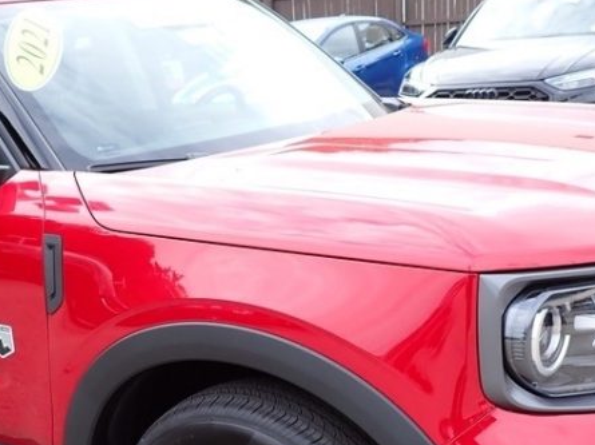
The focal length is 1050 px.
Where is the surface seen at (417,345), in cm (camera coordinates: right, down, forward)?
(24, 24, 209)

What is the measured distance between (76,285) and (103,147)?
1.45 ft

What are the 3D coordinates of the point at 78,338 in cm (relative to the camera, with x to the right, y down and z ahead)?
(-54, 29, 256)

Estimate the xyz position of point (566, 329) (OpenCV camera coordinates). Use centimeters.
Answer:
(52, 21, 208)

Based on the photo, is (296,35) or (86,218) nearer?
(86,218)

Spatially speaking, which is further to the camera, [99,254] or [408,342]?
[99,254]

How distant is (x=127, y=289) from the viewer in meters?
2.45

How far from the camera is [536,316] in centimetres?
204

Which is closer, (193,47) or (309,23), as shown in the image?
(193,47)

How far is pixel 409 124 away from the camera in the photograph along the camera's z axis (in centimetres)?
323

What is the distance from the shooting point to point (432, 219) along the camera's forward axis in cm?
214

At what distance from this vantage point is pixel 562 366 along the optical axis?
2.07 meters

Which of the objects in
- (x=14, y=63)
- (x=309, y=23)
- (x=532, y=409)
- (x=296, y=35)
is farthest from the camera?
(x=309, y=23)

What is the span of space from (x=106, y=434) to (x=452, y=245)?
1.10m

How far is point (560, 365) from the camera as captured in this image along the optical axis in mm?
2072

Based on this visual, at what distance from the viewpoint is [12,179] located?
8.87 ft

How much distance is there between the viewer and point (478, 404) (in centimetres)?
205

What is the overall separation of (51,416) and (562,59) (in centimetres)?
687

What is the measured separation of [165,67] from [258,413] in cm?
129

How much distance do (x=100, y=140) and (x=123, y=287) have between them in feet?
1.76

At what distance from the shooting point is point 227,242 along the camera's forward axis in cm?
231

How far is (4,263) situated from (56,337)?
0.25 metres

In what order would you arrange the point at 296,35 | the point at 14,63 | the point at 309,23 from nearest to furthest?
the point at 14,63, the point at 296,35, the point at 309,23
